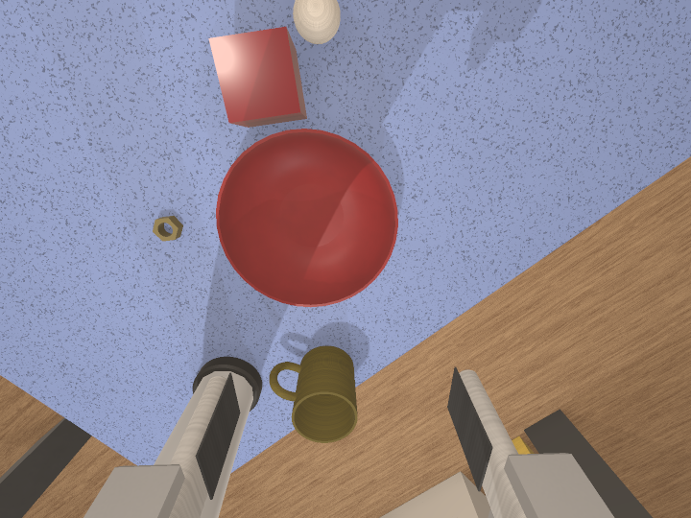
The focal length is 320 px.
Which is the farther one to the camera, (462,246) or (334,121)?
(462,246)

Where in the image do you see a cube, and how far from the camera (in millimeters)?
(259, 77), 265 millimeters

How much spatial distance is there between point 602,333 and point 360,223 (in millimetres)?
1550

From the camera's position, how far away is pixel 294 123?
33.6cm

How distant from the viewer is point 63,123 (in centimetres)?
33.0

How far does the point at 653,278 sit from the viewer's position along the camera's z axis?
130.2 cm

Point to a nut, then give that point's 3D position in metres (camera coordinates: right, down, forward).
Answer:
(161,230), at (-0.211, -0.033, 0.363)

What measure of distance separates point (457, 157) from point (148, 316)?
1.396 feet

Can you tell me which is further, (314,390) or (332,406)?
(332,406)

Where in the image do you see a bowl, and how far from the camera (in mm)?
(306, 218), 366 mm

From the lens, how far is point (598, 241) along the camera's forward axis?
1242 millimetres

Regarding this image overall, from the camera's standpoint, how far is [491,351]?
1.40m

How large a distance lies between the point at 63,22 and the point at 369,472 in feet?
6.30

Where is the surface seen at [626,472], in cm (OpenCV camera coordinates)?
(149.1, 113.4, 167.8)

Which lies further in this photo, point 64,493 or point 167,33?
point 64,493

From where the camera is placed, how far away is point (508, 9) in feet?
1.01

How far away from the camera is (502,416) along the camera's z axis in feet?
5.02

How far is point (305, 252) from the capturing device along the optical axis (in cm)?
37.9

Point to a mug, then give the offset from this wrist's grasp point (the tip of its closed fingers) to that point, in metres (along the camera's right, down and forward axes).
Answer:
[321, 410], offset (-0.031, 0.143, 0.281)

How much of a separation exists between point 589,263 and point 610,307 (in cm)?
24.7

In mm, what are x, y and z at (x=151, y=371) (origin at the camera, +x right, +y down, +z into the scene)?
(-268, 155, 436)

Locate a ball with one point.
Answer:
[317, 19]
